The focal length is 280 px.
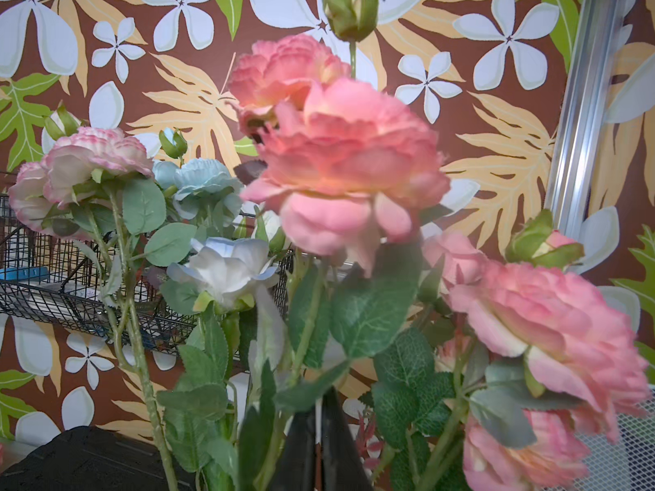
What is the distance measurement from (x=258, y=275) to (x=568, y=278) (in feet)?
0.55

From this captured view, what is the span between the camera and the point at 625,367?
11.4cm

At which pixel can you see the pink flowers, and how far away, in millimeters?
[346, 170], 76 millimeters

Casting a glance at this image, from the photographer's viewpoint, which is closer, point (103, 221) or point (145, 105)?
point (103, 221)

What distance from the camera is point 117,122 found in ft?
1.48

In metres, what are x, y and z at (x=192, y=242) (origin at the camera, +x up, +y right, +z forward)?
(0.002, -0.098, 0.196)

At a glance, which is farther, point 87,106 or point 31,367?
point 31,367

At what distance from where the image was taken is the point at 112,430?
48.0cm

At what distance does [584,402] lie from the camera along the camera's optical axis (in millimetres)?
114

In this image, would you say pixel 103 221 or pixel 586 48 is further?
pixel 586 48

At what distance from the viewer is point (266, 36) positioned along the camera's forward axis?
42.6 centimetres

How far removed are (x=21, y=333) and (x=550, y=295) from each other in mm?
769

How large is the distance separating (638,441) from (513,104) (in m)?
0.40

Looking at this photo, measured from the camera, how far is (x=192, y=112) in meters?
0.44

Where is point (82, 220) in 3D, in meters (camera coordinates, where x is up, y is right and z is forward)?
(0.018, -0.197, 0.213)

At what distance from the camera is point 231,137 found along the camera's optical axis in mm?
439

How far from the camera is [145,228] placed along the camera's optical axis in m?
0.21

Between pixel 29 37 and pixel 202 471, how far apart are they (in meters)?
0.70
